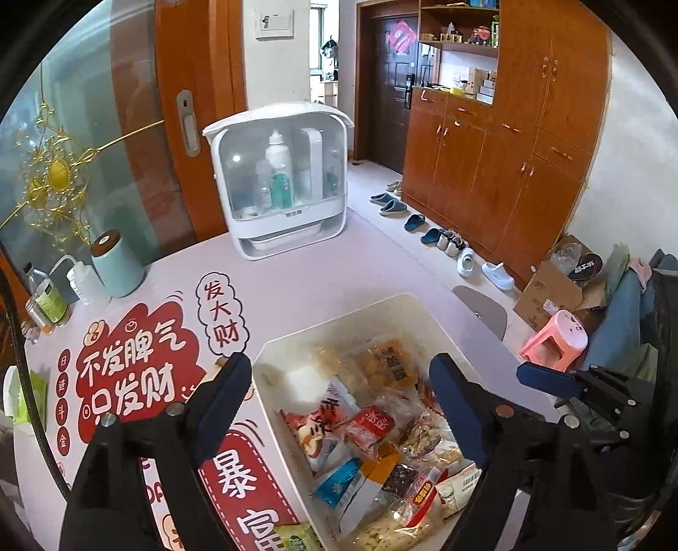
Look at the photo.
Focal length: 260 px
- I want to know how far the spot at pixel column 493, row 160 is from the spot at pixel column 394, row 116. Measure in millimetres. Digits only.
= 1559
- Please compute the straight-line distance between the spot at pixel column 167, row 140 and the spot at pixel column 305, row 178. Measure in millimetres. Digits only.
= 343
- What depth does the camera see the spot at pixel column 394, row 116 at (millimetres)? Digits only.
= 2376
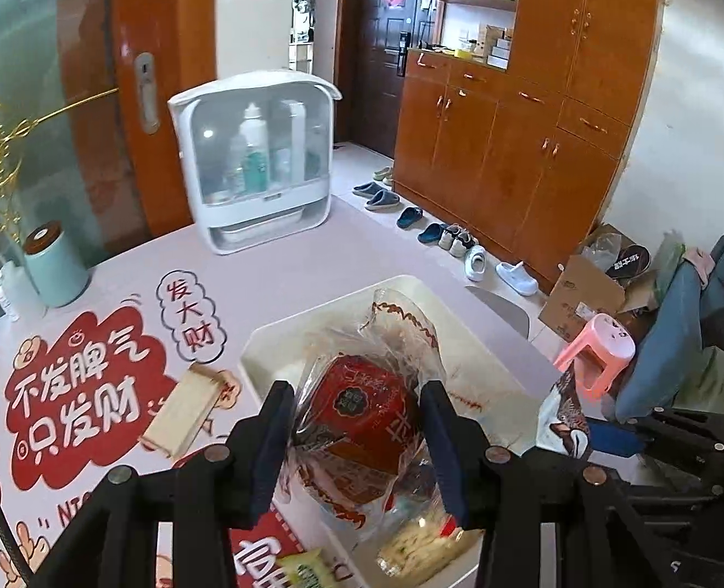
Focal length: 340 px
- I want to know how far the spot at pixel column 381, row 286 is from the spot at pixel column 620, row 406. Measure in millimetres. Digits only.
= 1361
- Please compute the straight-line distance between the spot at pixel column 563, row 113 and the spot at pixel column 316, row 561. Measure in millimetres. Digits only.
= 1775
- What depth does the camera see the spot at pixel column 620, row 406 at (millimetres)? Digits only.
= 1077
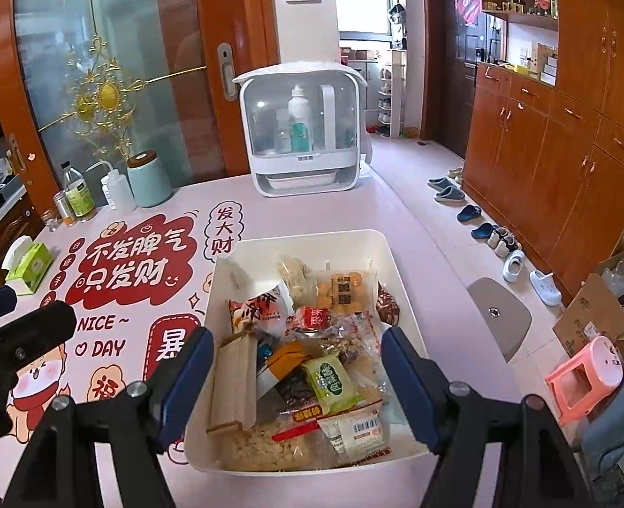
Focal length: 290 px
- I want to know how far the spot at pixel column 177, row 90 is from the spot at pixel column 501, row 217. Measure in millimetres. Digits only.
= 1999
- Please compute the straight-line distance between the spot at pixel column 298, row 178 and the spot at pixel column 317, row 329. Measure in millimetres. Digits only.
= 416
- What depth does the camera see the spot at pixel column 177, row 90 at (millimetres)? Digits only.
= 627
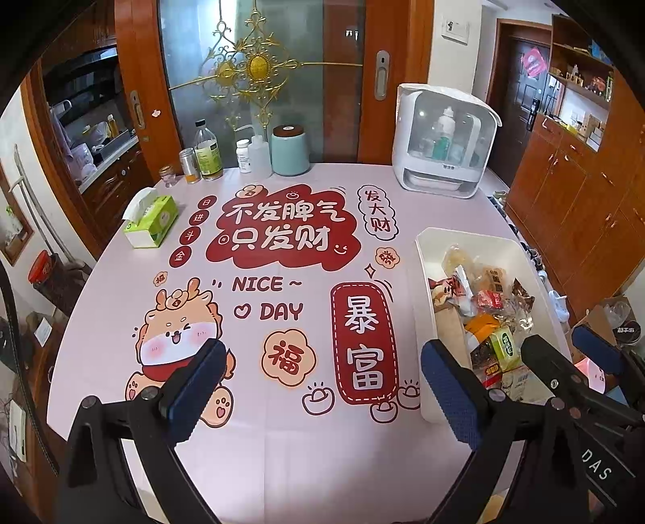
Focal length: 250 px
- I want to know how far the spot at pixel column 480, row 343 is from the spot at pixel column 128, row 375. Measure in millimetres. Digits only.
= 567
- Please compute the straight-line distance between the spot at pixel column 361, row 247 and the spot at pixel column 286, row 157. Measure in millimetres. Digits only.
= 351
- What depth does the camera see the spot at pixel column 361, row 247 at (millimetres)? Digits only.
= 494
